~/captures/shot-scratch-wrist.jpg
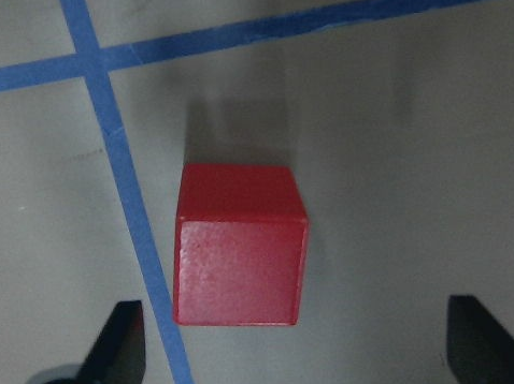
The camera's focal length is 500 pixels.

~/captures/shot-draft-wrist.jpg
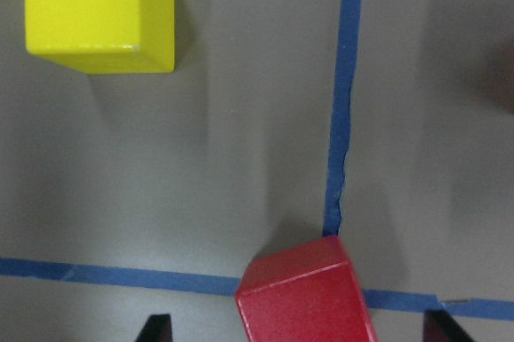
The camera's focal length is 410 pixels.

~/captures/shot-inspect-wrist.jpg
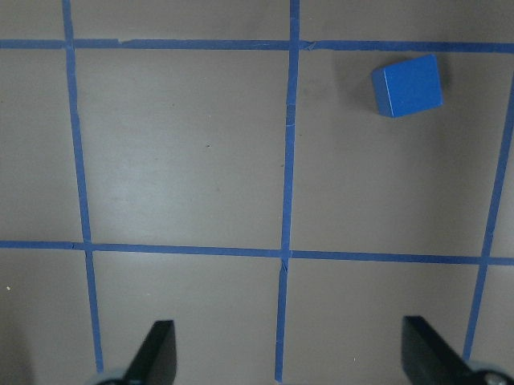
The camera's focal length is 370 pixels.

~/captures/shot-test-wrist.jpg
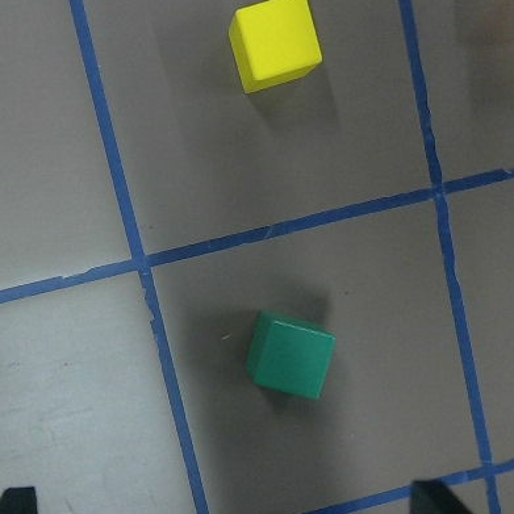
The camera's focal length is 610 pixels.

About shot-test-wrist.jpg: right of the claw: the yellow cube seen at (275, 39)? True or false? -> True
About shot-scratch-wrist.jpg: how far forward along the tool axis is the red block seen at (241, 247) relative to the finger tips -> Around 3.0 cm
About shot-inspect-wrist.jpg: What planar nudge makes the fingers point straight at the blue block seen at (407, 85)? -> 12.8 cm right, 13.7 cm up
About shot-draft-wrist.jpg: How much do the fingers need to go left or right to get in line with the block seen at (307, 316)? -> 0.6 cm right
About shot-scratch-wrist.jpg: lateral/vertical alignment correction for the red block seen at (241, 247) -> 1.7 cm left, 1.0 cm up
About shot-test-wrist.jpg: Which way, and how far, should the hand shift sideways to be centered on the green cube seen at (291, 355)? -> 7.2 cm right
